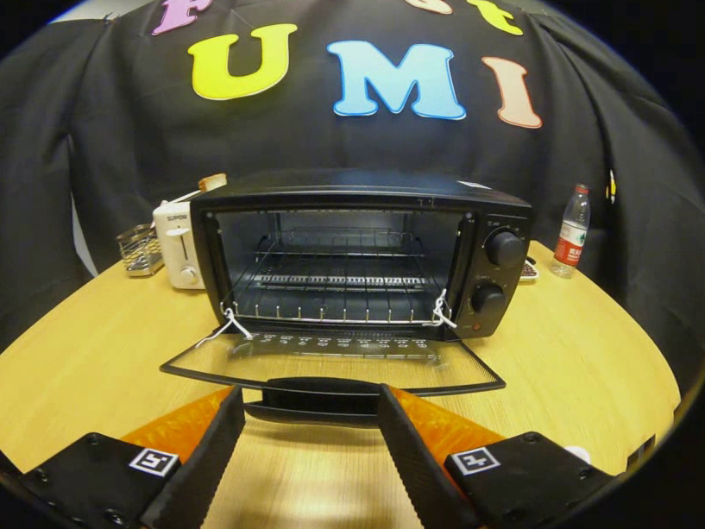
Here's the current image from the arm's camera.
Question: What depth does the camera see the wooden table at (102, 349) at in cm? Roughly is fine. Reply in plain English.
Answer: About 27 centimetres.

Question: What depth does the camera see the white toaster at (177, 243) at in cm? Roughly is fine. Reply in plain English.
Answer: About 36 centimetres.

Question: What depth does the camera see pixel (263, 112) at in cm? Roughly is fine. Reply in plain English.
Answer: About 62 centimetres.

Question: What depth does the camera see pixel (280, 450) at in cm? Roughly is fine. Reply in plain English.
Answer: About 18 centimetres.

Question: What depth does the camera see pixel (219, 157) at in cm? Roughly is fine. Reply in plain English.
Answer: About 66 centimetres.

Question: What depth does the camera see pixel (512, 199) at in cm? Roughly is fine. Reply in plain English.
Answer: About 26 centimetres.

